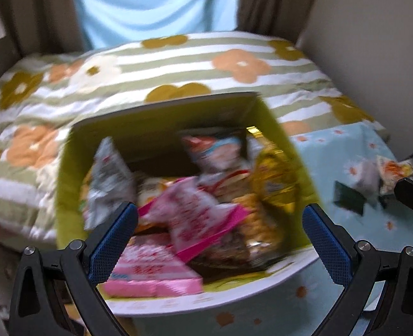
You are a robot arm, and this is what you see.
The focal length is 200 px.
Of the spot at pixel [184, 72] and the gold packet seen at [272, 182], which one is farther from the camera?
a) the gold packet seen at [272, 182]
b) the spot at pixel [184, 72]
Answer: b)
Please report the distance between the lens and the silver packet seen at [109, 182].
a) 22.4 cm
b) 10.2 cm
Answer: a)
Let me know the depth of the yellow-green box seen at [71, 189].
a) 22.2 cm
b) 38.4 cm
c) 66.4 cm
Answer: a)
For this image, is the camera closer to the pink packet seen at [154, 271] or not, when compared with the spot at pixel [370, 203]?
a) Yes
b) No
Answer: a)
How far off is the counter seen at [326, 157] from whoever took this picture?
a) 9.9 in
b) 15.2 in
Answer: b)
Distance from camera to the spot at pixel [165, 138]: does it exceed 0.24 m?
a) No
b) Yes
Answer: b)
